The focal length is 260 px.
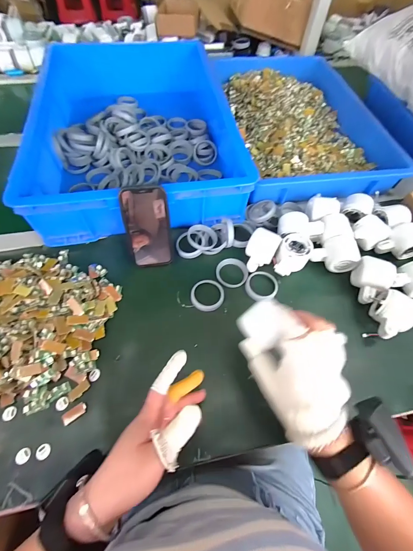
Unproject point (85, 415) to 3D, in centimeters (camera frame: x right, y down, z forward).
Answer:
(-17.2, 19.8, 36.3)

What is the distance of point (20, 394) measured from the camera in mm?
371

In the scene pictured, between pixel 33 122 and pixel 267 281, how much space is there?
0.56m

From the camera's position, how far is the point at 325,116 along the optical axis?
0.75 m

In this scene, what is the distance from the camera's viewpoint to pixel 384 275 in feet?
1.47

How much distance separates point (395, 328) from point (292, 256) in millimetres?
194

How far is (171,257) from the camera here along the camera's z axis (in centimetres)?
50.5

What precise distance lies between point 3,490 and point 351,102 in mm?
1087

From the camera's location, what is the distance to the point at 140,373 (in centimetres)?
39.4

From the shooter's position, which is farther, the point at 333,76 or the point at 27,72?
the point at 27,72

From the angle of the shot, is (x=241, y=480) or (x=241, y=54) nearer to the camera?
(x=241, y=480)

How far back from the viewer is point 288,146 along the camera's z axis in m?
0.64

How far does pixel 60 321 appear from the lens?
40.9cm

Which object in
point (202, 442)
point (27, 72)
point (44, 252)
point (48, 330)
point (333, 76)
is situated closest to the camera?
point (202, 442)

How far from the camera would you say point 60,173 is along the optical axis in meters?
0.60

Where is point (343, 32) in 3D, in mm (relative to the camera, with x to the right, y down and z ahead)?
(626, -1112, 1170)

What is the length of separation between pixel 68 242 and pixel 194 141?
39.9cm

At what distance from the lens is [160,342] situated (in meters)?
0.42

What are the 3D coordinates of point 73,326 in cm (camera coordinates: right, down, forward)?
(-21.5, 8.2, 41.5)

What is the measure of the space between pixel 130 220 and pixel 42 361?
0.26 metres

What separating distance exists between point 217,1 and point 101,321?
158.7 centimetres

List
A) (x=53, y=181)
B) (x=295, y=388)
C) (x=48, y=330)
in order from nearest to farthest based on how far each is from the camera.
(x=295, y=388) → (x=48, y=330) → (x=53, y=181)

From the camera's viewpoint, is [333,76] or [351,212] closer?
[351,212]
